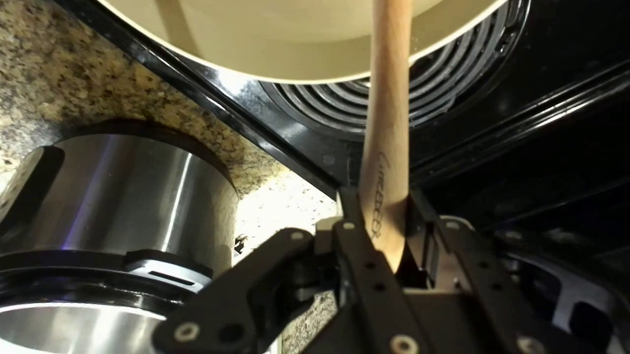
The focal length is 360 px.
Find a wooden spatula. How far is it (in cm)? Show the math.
Pixel: (384, 177)
Edges: (365, 134), (408, 135)
Span in pixels = sqrt((408 - 365)^2 + (135 - 134)^2) = 43 px
True span ≈ 1.9 cm
Depth = focal length * true span / span in pixels = 360 * 1.9 / 43 = 15.9 cm
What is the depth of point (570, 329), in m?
0.104
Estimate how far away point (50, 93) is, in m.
0.382
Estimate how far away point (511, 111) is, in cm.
35.9
